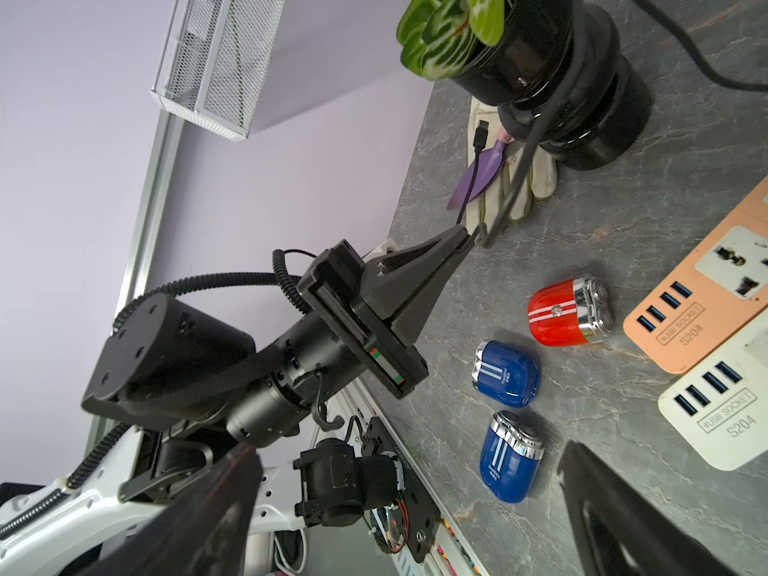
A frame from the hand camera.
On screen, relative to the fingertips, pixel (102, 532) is lower.
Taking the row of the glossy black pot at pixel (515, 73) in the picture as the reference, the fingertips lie below it.
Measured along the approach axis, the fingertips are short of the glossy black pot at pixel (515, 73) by 0.21 m.
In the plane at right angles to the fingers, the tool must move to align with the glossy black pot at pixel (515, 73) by 0.08 m to the right and 0.11 m up.
